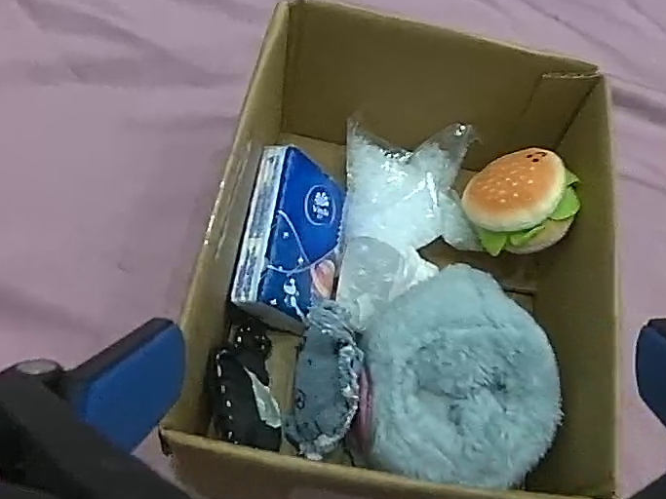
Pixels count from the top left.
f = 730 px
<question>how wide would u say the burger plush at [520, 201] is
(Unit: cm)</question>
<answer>About 5.0 centimetres.</answer>
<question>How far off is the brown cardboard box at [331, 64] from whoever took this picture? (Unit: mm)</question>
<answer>About 339 millimetres.</answer>
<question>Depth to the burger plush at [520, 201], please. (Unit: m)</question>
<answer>About 0.306 metres.</answer>
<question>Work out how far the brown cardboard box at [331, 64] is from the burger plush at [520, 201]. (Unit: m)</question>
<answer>About 0.110 metres.</answer>
